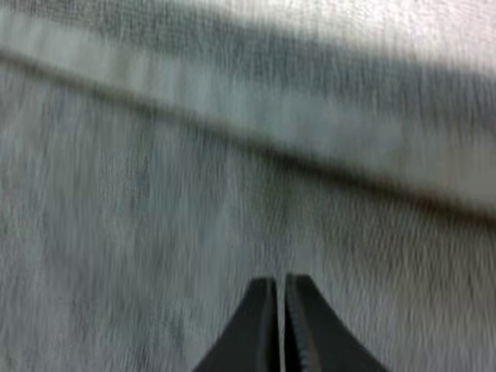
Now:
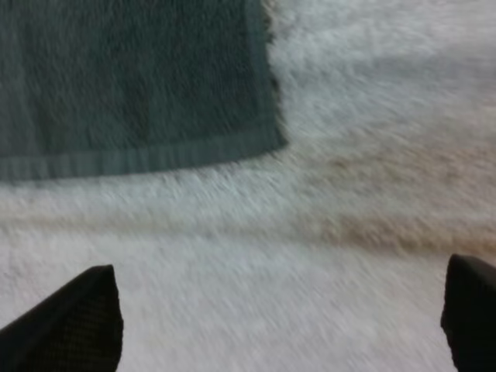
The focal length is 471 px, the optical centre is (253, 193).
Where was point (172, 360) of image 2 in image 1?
out of view
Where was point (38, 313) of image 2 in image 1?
on the gripper
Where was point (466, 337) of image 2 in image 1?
on the gripper
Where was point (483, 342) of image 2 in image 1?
on the gripper
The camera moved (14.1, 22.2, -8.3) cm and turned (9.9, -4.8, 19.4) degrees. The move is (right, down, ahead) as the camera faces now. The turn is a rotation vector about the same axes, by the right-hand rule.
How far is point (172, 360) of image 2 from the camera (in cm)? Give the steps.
Match in image 1: out of view, so can't triangulate
Depth ≈ 24.5 cm
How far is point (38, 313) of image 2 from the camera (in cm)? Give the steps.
Match in image 1: it moves with the camera, so can't triangulate
Depth ≈ 8.2 cm
